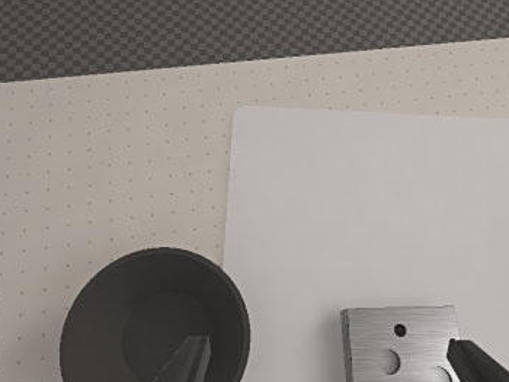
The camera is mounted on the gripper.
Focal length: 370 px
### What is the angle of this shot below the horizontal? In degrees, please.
67

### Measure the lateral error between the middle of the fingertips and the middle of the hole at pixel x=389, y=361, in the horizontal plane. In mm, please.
67

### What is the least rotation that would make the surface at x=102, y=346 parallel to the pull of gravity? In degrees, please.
34

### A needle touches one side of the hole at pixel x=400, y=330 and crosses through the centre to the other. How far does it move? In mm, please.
8

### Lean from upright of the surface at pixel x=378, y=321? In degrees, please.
90

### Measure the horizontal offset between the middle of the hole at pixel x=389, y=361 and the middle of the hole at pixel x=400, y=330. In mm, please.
21

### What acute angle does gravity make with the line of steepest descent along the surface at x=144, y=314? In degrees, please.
89

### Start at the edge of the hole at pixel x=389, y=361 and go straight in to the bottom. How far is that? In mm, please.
6

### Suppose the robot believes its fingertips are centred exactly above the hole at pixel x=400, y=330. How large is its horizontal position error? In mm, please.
76

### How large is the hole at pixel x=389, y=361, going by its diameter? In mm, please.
15

